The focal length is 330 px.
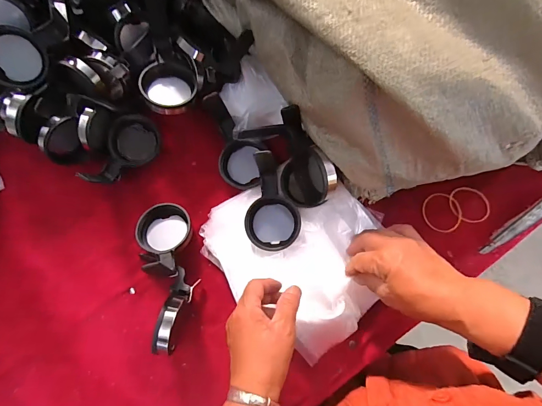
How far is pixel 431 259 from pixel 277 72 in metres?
0.256

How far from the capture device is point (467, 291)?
0.951 feet

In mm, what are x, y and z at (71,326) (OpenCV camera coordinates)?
(-262, 163, 431)

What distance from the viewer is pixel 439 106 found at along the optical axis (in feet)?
0.979

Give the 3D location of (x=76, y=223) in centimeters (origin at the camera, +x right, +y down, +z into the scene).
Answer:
(-27.0, 2.9, 45.4)

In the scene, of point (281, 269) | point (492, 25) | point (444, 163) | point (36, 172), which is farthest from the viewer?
point (36, 172)

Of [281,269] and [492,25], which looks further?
[281,269]

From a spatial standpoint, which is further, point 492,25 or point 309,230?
point 309,230

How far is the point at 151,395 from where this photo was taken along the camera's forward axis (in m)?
0.417

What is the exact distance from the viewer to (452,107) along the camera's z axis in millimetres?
300

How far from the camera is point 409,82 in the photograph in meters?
0.290

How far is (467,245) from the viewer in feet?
1.398

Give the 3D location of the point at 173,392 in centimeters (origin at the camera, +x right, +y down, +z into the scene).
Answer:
(-12.3, 24.1, 41.7)

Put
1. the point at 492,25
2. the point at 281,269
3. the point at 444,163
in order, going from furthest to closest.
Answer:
the point at 281,269 → the point at 444,163 → the point at 492,25

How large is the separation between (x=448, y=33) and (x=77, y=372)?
1.895ft

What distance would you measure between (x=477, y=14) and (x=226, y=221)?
0.341 m

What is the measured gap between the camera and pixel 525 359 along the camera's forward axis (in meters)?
0.255

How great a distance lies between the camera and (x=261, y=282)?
1.160 feet

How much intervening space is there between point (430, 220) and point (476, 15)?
0.773 ft

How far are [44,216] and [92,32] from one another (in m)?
0.256

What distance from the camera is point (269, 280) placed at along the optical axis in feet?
1.196

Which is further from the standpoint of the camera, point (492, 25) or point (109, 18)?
point (109, 18)

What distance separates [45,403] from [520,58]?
26.12 inches
